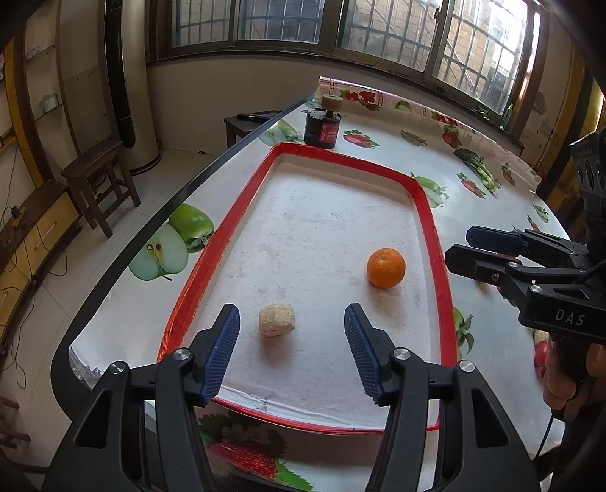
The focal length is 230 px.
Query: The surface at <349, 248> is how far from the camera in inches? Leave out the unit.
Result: 8.8
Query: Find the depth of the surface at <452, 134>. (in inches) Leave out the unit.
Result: 20.1
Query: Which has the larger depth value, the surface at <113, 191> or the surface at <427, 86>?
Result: surface at <113, 191>
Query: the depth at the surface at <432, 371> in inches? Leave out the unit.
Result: 2.6
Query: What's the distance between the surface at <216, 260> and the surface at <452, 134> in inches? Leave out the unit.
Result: 28.4
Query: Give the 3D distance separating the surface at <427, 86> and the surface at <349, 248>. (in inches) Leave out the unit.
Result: 53.6
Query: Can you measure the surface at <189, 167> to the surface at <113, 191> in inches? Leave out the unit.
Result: 25.4
